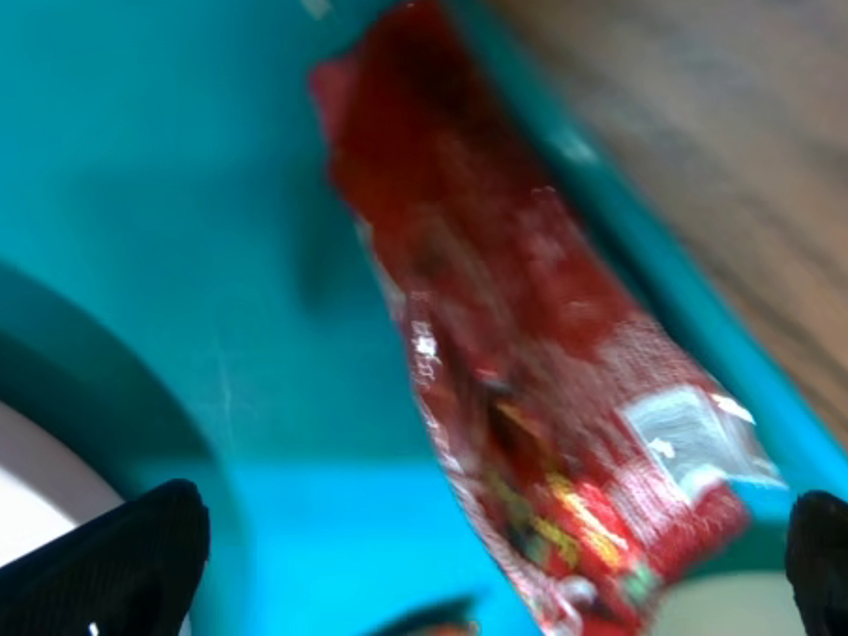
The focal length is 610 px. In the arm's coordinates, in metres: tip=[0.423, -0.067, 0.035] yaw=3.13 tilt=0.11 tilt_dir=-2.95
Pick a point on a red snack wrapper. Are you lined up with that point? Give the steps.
Red snack wrapper: pixel (428, 154)
Going straight down, the gripper lands at: (473, 374)
Gap right in the picture: about -0.008 m
Gap up in the picture: about 0.050 m
Picture right, in the arm's axes = (cos(yaw), sin(yaw)) = (cos(3.13), sin(3.13)) = (-1.000, 0.012)
Picture up, in the arm's axes = (-sin(yaw), cos(yaw)) = (-0.012, -1.000)
Move = gap right * picture right + gap up * picture up = -0.008 * (-1.000, 0.012) + 0.050 * (-0.012, -1.000) = (0.007, -0.050) m
Goal = tip + move = (0.423, -0.067) + (0.007, -0.050) = (0.430, -0.117) m
Length of the move = sqrt(0.007^2 + (-0.050)^2) = 0.050 m
Lined up (within 0.02 m)? 0.050 >= 0.02, so no
